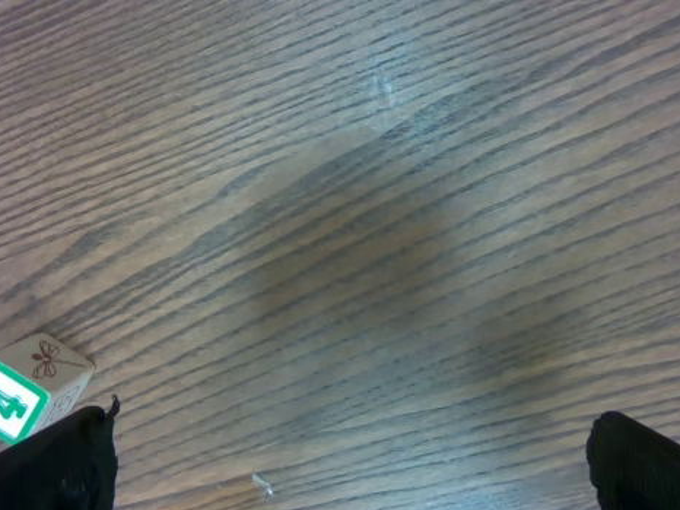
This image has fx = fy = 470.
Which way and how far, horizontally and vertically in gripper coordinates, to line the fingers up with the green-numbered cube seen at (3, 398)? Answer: left by 0.143 metres / down by 0.055 metres
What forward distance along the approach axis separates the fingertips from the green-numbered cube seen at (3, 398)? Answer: 0.073 metres
